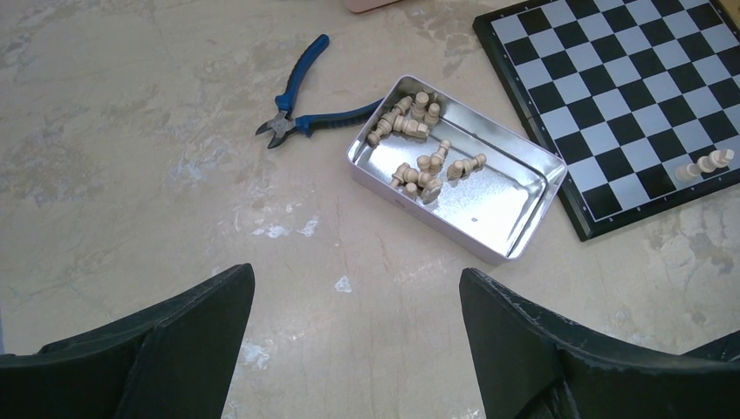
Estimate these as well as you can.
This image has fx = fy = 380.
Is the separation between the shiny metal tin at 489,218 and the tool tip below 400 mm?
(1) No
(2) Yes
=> (2)
